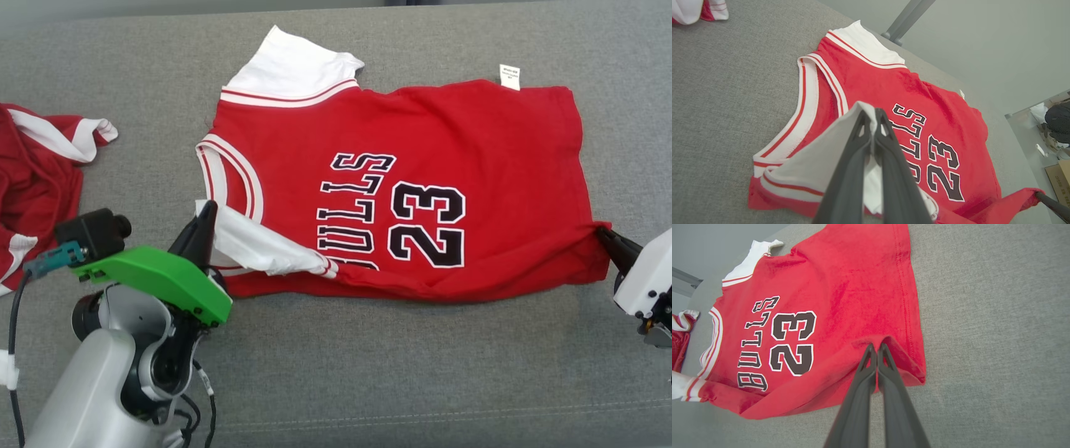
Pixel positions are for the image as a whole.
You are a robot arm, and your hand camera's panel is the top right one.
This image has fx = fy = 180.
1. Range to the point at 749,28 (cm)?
approximately 21.3 cm
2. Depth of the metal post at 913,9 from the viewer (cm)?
approximately 62.9 cm
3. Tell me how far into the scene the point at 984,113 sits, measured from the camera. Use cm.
approximately 52.4 cm
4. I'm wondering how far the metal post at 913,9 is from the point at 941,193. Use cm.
approximately 62.1 cm
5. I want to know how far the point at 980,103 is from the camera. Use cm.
approximately 55.3 cm
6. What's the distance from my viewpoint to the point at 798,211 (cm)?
approximately 15.9 cm
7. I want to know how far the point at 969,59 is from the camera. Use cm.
approximately 83.3 cm
